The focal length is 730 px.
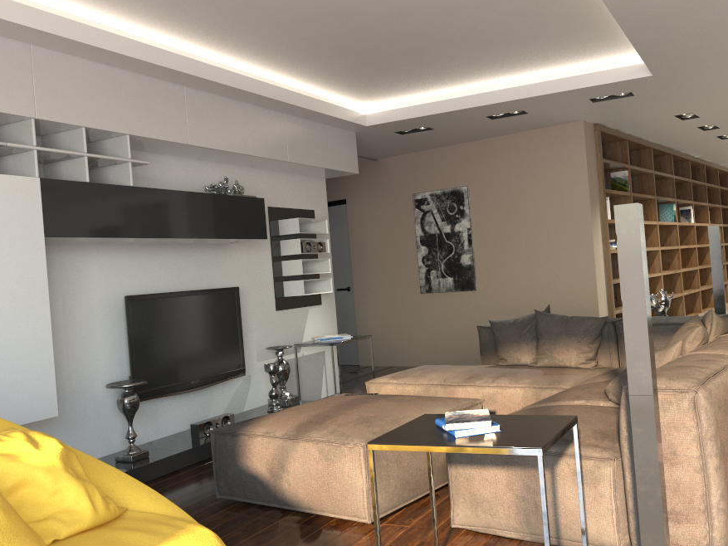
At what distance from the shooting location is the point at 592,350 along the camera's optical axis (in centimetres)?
461

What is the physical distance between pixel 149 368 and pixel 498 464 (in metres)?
2.85

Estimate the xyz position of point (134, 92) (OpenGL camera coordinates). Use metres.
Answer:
(-1.42, 1.13, -4.71)

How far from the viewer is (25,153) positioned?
4117mm

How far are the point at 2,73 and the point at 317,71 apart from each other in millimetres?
2278

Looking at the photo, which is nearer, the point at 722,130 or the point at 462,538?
the point at 462,538

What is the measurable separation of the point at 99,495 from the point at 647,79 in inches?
198

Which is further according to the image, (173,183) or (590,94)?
(590,94)

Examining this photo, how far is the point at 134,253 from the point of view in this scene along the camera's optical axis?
5.12 metres

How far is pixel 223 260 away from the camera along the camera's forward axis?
5886mm

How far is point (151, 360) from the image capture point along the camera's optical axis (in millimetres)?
5003

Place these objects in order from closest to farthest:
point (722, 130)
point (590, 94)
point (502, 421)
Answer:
point (502, 421), point (590, 94), point (722, 130)

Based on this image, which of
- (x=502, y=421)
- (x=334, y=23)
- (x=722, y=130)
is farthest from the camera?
(x=722, y=130)

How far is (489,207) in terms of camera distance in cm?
788

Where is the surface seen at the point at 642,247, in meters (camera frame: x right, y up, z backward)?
(0.85, 0.08, -2.15)

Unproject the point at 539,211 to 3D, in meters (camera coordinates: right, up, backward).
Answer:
(1.84, 0.65, -7.50)

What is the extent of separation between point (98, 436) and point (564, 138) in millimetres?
5077

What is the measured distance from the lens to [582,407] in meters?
3.24

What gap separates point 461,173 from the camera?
318 inches

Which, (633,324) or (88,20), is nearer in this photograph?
(633,324)

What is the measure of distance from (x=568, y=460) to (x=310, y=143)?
4267mm

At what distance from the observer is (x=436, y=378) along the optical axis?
15.8 feet

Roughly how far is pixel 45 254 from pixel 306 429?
174 cm
